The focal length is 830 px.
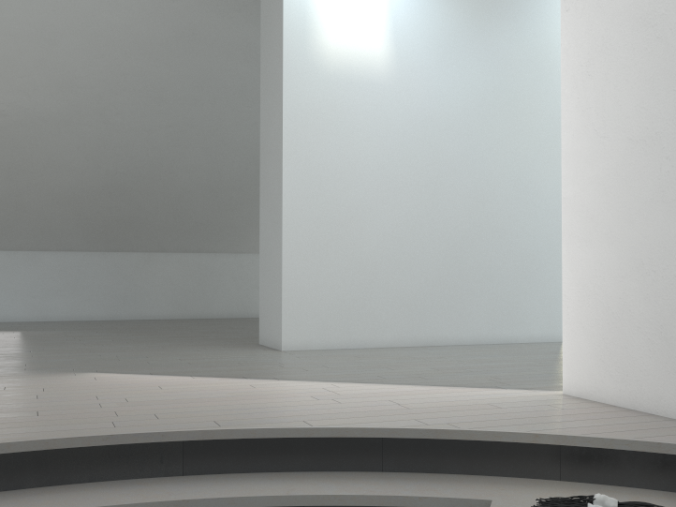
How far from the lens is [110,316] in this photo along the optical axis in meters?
11.1

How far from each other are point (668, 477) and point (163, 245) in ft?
29.7

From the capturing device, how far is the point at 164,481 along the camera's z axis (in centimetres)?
314

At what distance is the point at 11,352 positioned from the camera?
646cm

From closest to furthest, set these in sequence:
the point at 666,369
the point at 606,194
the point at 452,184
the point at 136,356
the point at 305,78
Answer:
the point at 666,369 → the point at 606,194 → the point at 136,356 → the point at 305,78 → the point at 452,184

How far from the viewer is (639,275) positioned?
3685 mm

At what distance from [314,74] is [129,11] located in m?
2.54

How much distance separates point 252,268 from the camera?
11788mm

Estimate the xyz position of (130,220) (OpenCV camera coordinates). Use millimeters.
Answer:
(-2658, -421, 10698)

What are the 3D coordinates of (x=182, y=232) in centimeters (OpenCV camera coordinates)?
(-208, -28, 1111)

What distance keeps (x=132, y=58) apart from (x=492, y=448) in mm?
6730

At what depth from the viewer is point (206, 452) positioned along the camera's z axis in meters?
3.24

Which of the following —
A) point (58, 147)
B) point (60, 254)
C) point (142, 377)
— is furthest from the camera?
point (60, 254)

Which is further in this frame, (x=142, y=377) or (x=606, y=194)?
(x=142, y=377)

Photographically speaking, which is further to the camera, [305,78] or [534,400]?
[305,78]

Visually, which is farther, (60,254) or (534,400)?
(60,254)

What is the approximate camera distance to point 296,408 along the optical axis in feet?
12.4

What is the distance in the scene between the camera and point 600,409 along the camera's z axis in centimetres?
373

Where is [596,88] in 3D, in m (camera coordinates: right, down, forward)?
(1.25, -0.79, 3.98)

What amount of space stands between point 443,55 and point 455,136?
0.70 meters

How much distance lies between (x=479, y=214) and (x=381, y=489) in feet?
15.0

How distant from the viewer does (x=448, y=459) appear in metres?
3.24

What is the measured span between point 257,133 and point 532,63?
366 cm
